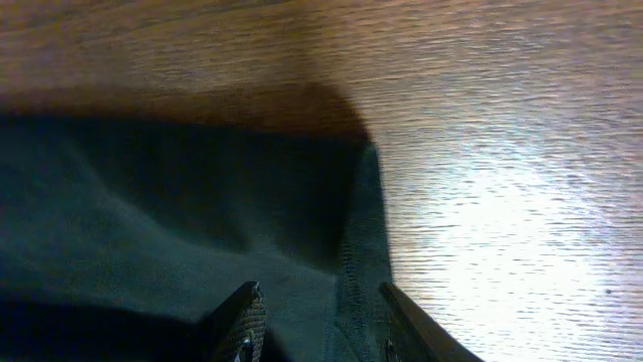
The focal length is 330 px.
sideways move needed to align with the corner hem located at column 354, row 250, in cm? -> Right by 1.3 centimetres.
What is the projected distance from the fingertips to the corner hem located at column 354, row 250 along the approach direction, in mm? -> 28 millimetres.
